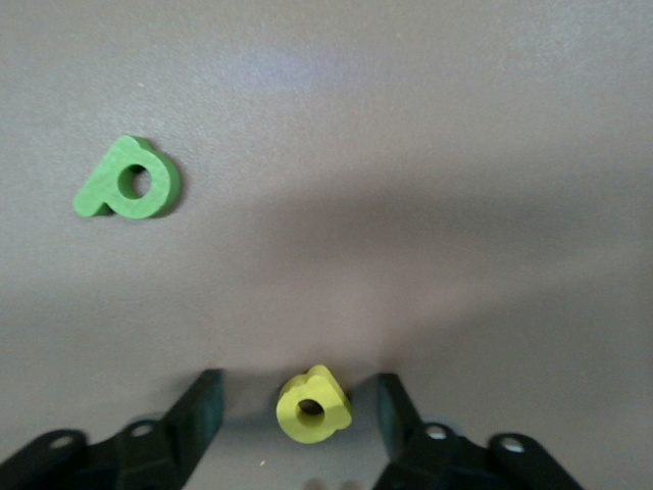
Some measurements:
the yellow round-bowled letter @ (x=314, y=409) z-depth = 6 in
farthest of pixel (x=368, y=307) and pixel (x=190, y=450) = pixel (x=368, y=307)
3D distance between the dark green round-bowled letter @ (x=128, y=183) and pixel (x=359, y=111) = 3 in
the dark green round-bowled letter @ (x=128, y=183) depth from viewpoint = 5 in
pixel (x=85, y=192) camera distance = 5 in
